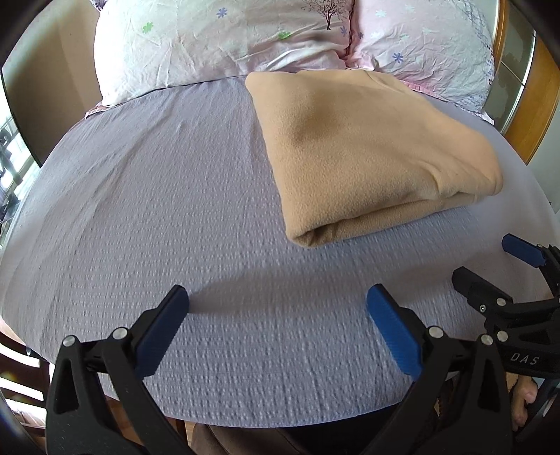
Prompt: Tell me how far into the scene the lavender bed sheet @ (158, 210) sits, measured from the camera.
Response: 6.0 inches

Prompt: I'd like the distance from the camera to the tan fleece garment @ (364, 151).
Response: 4.6 inches

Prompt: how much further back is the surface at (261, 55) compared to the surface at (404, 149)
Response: 6.3 inches

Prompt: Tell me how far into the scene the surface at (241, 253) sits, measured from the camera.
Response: 5.2 inches

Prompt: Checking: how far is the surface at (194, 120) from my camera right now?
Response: 9.0 inches

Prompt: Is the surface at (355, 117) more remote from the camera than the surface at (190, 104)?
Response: no

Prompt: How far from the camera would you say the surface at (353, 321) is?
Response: 4.3 inches

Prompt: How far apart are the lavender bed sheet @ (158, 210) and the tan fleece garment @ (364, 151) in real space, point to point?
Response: 6.1 inches

